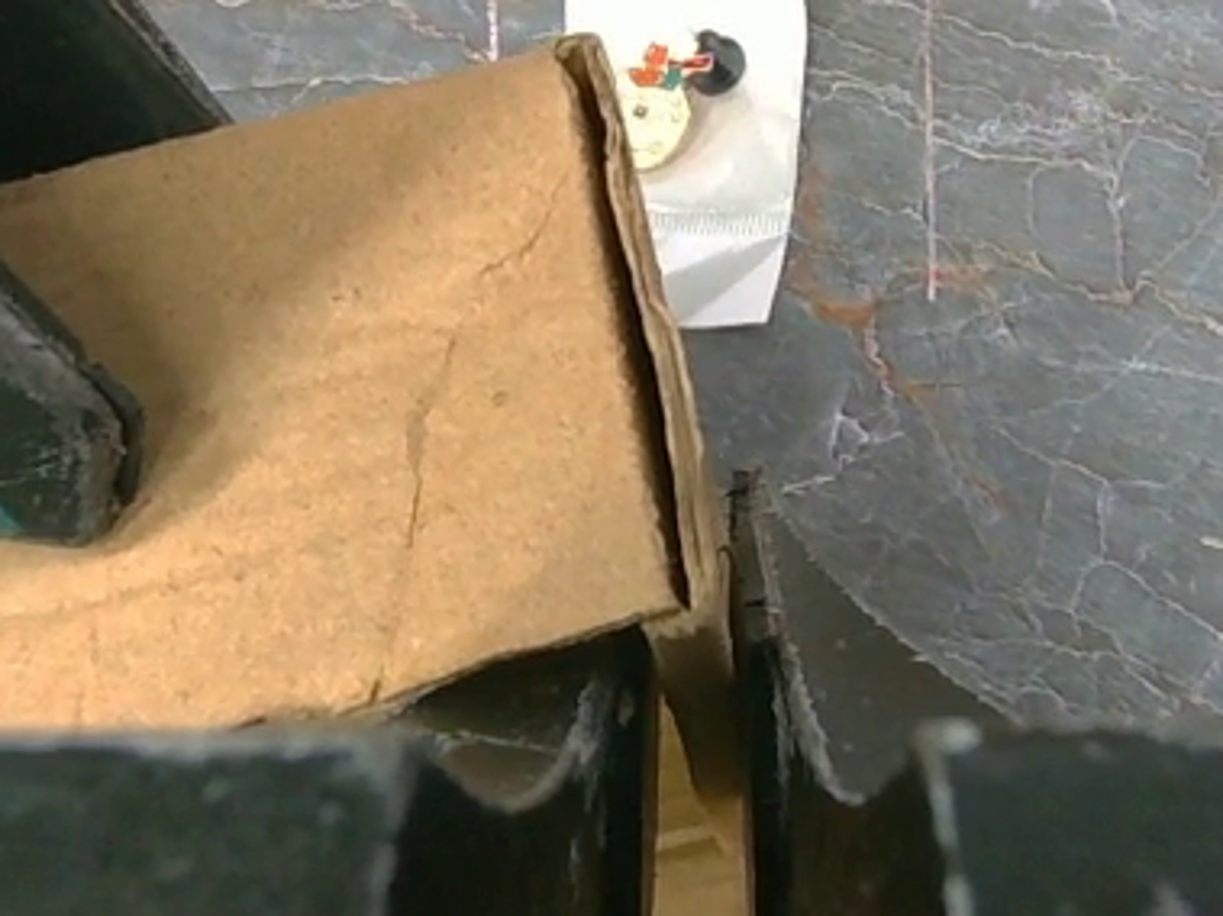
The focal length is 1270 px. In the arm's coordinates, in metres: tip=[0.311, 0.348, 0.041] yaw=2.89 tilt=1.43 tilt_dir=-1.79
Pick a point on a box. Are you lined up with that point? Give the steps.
Box: pixel (379, 314)
Going straight down, the gripper lands at: (694, 511)
Gap right in the picture ~ -0.010 m
Gap up in the picture ~ -0.010 m (measured parallel to the ground, though from here the point appears above the landing spot)
Picture right, in the arm's axes = (cos(yaw), sin(yaw)) = (cos(2.89), sin(2.89)) = (-0.969, 0.249)
Picture up, in the arm's axes = (-sin(yaw), cos(yaw)) = (-0.249, -0.969)
Move = gap right * picture right + gap up * picture up = -0.010 * (-0.969, 0.249) + (-0.010) * (-0.249, -0.969) = (0.012, 0.007) m
New position = tip + move = (0.311, 0.348) + (0.012, 0.007) = (0.323, 0.355) m
Distance to move = sqrt(0.012**2 + 0.007**2) = 0.014 m
Lined up (within 0.02 m)? 0.014 < 0.02, so yes
